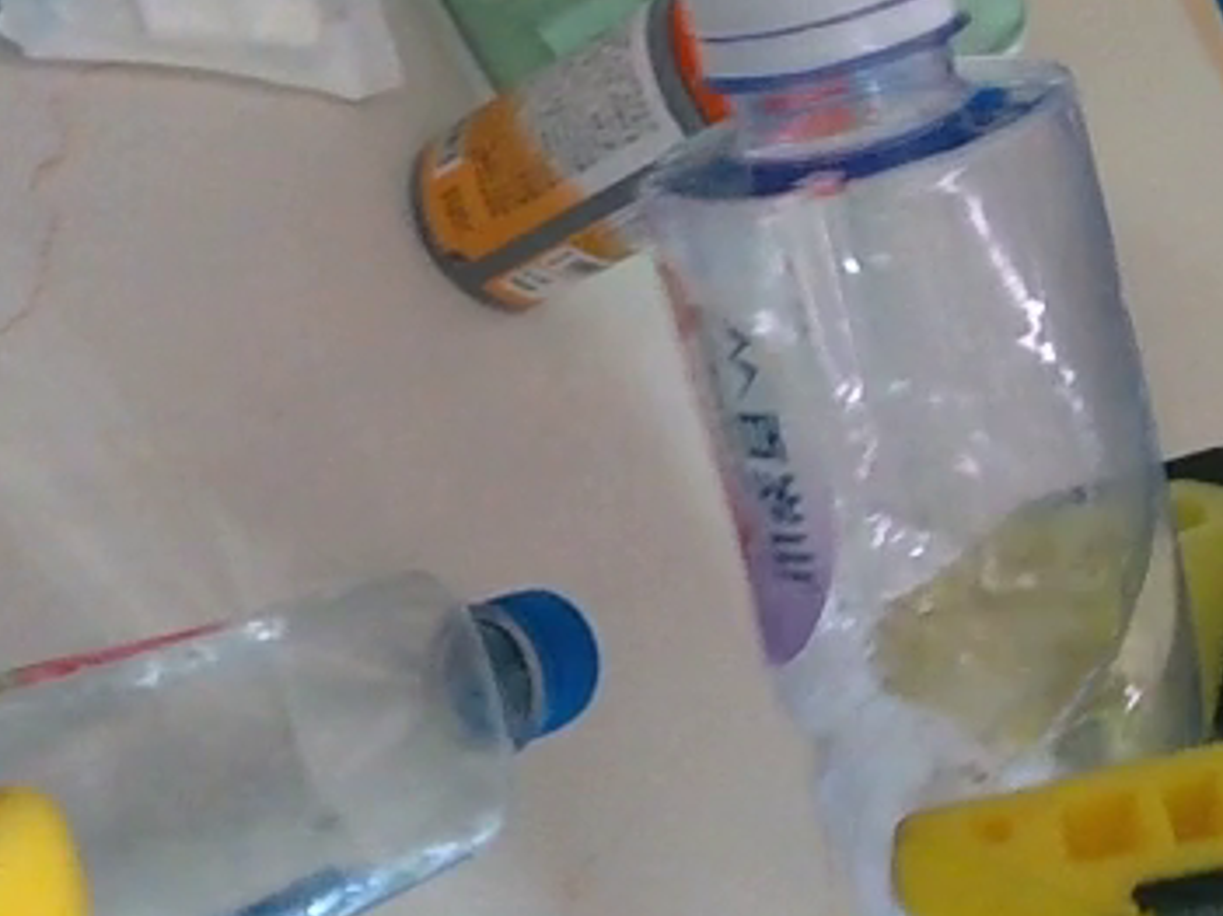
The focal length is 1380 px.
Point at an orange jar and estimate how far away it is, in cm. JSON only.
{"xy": [536, 176], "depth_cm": 33.2}
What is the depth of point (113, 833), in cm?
18.8
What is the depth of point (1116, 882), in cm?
15.7
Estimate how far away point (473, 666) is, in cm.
25.3
